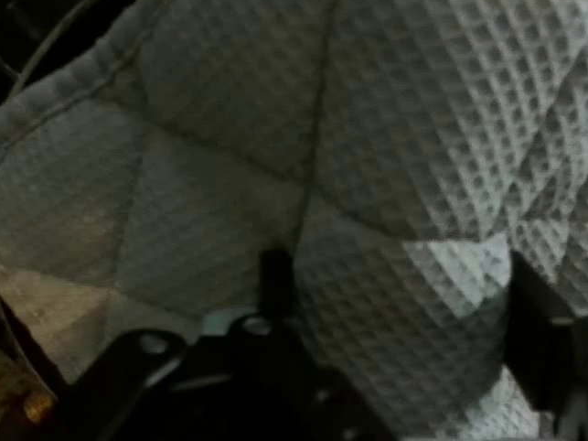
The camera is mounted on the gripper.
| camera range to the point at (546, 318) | 135 mm. |
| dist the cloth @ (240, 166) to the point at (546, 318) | 73 mm. |
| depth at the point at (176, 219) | 164 mm. |
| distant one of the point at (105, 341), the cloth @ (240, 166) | The point at (105, 341). |
